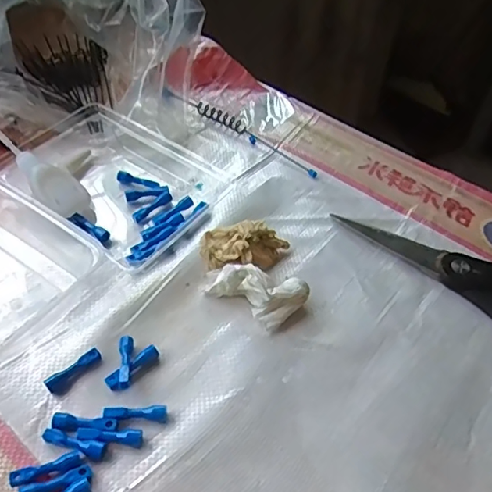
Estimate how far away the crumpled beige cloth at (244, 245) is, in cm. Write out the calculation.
Opposite edges: (199, 245), (289, 245)
Actual size ≈ 6.8 cm
Size in pixels = 289 − 199 = 90 px
Focal length ≈ 500 px
Distance from the camera = focal length × actual size / size in pixels = 500 × 6.8 / 90 = 37.8 cm
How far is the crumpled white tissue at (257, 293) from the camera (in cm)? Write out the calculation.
Opposite edges: (211, 271), (288, 318)
Actual size ≈ 6.4 cm
Size in pixels = √((288 − 211)² + (318 − 271)²) = 90 px
Distance from the camera = focal length × actual size / size in pixels = 500 × 6.4 / 90 = 35.6 cm
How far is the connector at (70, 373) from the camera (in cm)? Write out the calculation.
Opposite edges: (48, 390), (101, 355)
Actual size ≈ 4.0 cm
Size in pixels = √((101 − 48)² + (390 − 355)²) = 64 px
Distance from the camera = focal length × actual size / size in pixels = 500 × 4.0 / 64 = 31.2 cm
